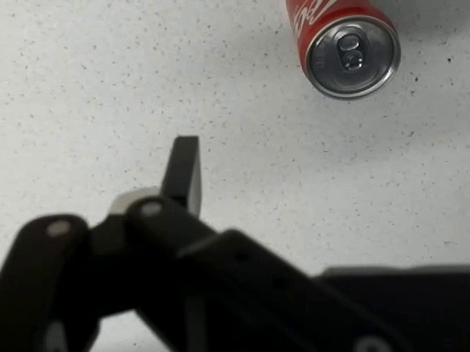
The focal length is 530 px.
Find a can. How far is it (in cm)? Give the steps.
Pixel: (347, 39)
Edges: (300, 59), (371, 2)
Span in pixels = sqrt((371 - 300)^2 + (59 - 2)^2) = 91 px
Physical span: about 4.8 cm
Distance from the camera = focal length * physical span / span in pixels = 530 * 4.8 / 91 = 28.0 cm
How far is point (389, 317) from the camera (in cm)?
8.5
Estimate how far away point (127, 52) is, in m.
0.40
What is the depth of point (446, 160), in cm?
45.6
